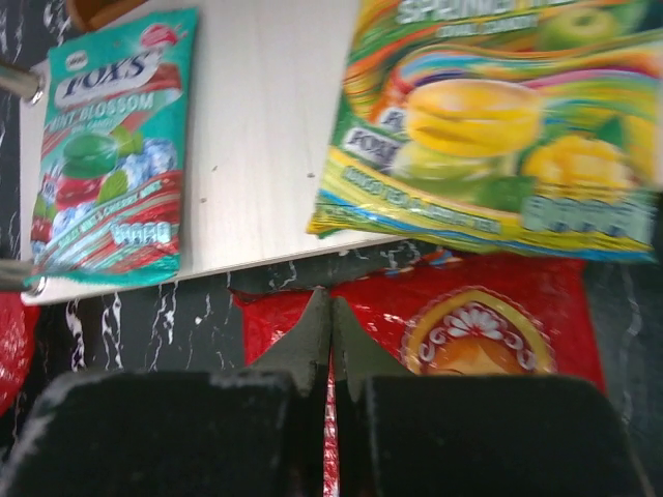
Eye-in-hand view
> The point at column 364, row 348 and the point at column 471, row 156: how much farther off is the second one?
5.8 cm
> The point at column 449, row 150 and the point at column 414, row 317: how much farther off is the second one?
5.3 cm
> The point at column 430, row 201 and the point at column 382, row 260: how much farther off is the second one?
10.2 cm
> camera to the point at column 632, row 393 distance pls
20.2 cm
